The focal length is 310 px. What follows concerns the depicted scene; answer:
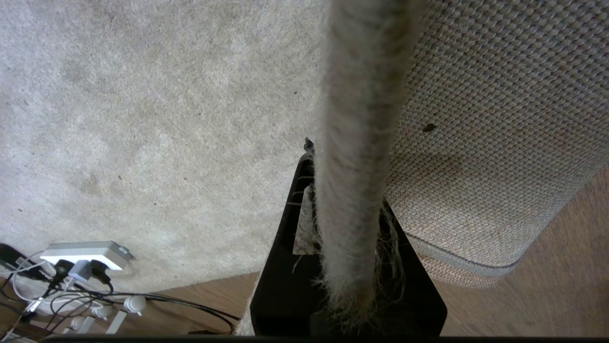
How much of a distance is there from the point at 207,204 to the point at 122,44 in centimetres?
21.7

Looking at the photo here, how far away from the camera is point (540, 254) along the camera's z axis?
0.375 metres

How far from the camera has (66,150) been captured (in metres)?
0.387

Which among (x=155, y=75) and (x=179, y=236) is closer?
(x=155, y=75)

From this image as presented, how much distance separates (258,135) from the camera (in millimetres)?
313

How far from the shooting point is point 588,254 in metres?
0.360

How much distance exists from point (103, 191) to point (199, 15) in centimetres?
32.6

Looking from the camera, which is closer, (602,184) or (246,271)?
(602,184)

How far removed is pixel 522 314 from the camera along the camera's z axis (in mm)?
491

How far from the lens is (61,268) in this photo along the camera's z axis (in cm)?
56.9

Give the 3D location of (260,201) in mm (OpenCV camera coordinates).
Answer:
(-56, 36, 391)

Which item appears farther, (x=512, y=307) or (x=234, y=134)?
(x=512, y=307)

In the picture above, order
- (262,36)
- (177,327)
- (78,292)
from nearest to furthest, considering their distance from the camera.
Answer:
(262,36)
(78,292)
(177,327)

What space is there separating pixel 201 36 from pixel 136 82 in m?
0.091

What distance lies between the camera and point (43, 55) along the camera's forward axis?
0.290 metres

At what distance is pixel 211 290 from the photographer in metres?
0.653

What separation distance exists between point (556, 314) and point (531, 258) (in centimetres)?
17.4

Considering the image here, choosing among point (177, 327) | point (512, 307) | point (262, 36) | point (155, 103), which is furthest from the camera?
point (177, 327)

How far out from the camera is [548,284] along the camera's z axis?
41.8 cm

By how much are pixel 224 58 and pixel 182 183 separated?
19.4cm

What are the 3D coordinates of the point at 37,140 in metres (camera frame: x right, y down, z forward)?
(-0.337, -0.041, 0.383)

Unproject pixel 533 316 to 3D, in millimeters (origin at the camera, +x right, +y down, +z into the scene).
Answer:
(367, 232, 489)

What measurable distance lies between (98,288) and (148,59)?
0.525 m
